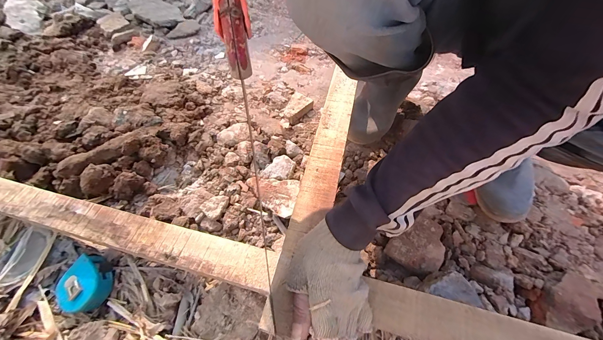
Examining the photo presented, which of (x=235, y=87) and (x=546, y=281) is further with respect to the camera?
(x=235, y=87)

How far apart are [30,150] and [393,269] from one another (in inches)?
29.63

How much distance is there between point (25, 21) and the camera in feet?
2.870

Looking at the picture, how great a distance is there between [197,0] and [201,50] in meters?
0.269

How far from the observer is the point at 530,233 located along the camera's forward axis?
0.457 metres

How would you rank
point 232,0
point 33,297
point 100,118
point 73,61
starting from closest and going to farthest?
point 232,0 < point 33,297 < point 100,118 < point 73,61

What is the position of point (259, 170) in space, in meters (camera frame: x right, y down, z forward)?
(-0.091, 0.002, 0.555)

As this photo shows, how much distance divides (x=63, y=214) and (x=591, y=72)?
0.633 metres

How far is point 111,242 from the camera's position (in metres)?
0.392

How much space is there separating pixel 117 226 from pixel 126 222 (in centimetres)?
1.4

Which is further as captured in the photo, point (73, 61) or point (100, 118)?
point (73, 61)

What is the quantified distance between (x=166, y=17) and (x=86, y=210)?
2.519ft

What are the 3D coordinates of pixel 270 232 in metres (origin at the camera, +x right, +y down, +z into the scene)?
(-0.058, 0.116, 0.478)

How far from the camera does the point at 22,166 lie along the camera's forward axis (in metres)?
0.545

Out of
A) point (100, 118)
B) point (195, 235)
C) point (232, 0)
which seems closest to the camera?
point (232, 0)

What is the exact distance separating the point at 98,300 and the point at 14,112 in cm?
57.4

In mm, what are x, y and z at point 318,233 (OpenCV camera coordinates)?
(20, 75, 308)

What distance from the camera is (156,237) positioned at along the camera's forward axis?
39.2cm

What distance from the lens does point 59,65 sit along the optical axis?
761mm

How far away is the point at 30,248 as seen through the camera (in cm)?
47.9

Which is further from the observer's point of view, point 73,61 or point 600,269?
point 73,61

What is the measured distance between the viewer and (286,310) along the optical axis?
293 millimetres

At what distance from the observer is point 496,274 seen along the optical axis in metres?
0.407
